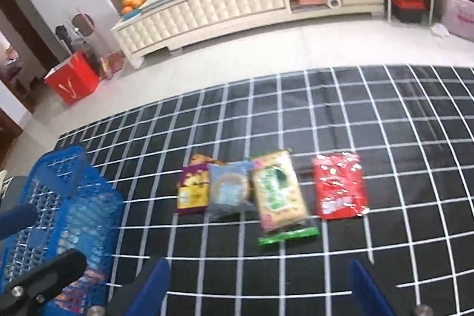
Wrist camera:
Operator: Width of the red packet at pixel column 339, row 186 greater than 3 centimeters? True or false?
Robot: True
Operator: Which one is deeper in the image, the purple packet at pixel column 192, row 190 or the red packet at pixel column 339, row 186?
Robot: The purple packet, by depth.
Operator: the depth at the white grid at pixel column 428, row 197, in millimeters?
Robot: That's 265 millimeters.
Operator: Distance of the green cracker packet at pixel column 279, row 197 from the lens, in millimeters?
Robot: Close to 302 millimeters.
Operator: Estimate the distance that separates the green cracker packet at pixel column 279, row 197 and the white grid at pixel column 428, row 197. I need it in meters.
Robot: It comes to 0.182 meters.
